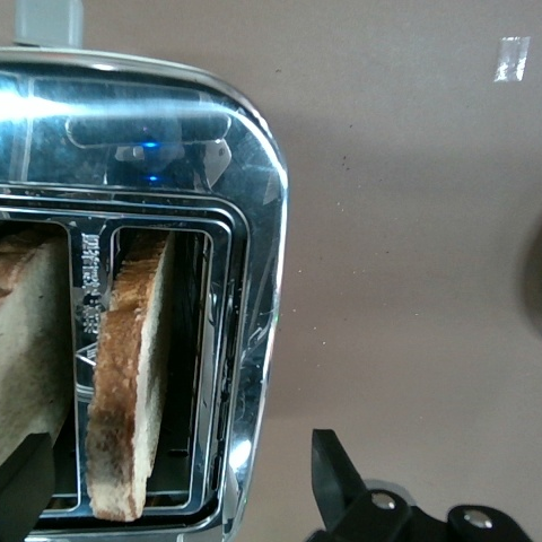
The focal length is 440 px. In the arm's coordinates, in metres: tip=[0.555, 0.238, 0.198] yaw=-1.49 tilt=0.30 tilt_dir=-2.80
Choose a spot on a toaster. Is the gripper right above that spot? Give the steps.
Toaster: pixel (104, 147)
Spot straight below the gripper: (182, 384)
Error right in the image ≈ -0.022 m
Error up in the image ≈ 0.105 m
Image right, in the arm's axes = (cos(yaw), sin(yaw)) = (cos(-1.49), sin(-1.49)) = (0.081, -0.997)
Image up, in the arm's axes = (-sin(yaw), cos(yaw)) = (0.997, 0.081)
Move = error right × image right + error up × image up = -0.022 × (0.081, -0.997) + 0.105 × (0.997, 0.081) = (0.103, 0.030) m
New position = tip + move = (0.555, 0.238) + (0.103, 0.030) = (0.658, 0.268) m
Distance to move = √(0.103² + 0.030²) = 0.107 m
Lined up (within 0.02 m)? 0.107 ≥ 0.02, so no
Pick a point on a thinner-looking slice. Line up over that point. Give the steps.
Thinner-looking slice: pixel (132, 352)
Spot straight below the gripper: (182, 384)
Error right in the image ≈ -0.015 m
Error up in the image ≈ 0.043 m
Image right, in the arm's axes = (cos(yaw), sin(yaw)) = (cos(-1.49), sin(-1.49)) = (0.081, -0.997)
Image up, in the arm's axes = (-sin(yaw), cos(yaw)) = (0.997, 0.081)
Move = error right × image right + error up × image up = -0.015 × (0.081, -0.997) + 0.043 × (0.997, 0.081) = (0.042, 0.018) m
New position = tip + move = (0.555, 0.238) + (0.042, 0.018) = (0.597, 0.256) m
Distance to move = √(0.042² + 0.018²) = 0.046 m
Lined up already (within 0.02 m)? 0.046 ≥ 0.02, so no
